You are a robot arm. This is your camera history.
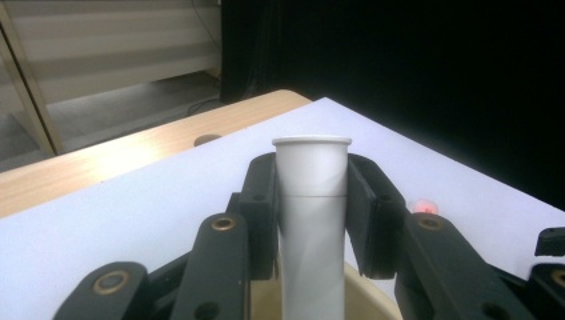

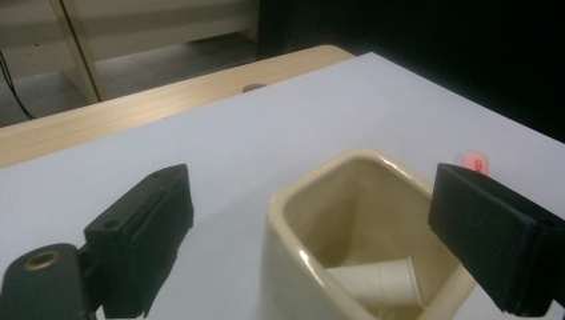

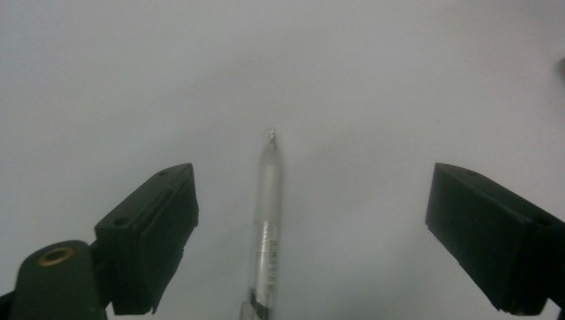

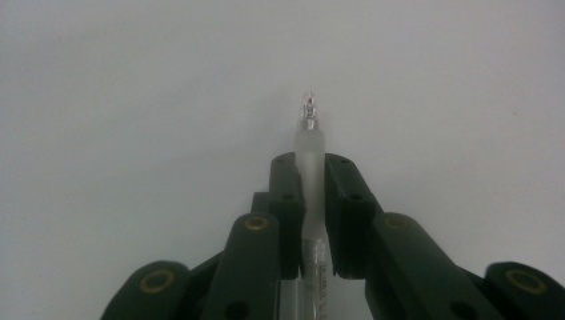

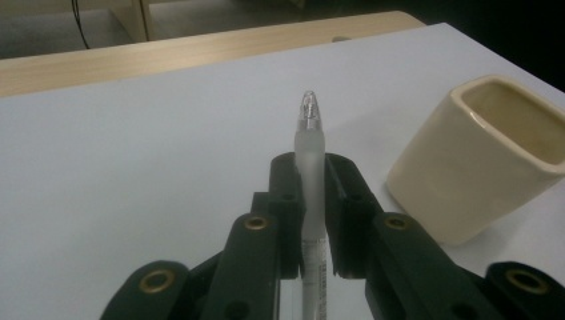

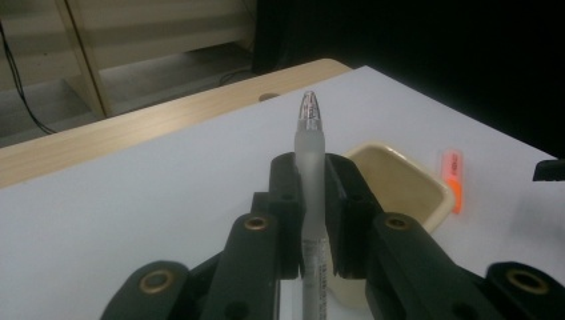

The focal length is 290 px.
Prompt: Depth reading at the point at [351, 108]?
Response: 18.9 in.

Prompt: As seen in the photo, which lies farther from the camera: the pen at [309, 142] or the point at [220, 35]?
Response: The point at [220, 35].

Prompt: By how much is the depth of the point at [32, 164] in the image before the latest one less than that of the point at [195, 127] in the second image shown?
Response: 4.2 in.

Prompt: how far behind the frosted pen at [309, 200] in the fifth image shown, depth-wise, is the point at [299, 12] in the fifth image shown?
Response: 75.6 in.

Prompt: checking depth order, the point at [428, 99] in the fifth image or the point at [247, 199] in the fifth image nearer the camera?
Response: The point at [247, 199] in the fifth image.

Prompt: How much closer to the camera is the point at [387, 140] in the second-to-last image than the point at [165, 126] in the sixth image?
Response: 4.3 in.

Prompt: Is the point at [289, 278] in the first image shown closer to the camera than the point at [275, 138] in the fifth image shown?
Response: Yes.

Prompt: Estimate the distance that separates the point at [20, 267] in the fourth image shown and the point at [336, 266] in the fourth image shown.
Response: 4.6 in.

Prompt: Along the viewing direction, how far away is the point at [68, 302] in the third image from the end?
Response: 4.2 in.

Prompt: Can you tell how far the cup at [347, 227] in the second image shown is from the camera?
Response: 7.5 in.

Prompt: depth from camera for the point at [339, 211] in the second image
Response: 6.9 in.

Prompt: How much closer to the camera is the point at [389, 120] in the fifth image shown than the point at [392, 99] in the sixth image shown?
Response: 7.5 in.

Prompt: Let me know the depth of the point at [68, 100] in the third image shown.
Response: 7.0 in.

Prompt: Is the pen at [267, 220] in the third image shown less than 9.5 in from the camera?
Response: Yes.

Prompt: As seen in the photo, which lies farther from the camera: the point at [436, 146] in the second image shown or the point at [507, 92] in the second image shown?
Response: The point at [507, 92] in the second image shown.

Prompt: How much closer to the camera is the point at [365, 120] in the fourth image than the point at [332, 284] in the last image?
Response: 3.8 in.

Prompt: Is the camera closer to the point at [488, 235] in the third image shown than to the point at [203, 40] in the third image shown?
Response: Yes.

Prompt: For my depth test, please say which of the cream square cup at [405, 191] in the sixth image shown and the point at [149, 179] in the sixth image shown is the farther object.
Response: The point at [149, 179] in the sixth image shown.

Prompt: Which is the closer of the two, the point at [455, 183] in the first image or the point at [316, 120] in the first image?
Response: The point at [455, 183] in the first image.

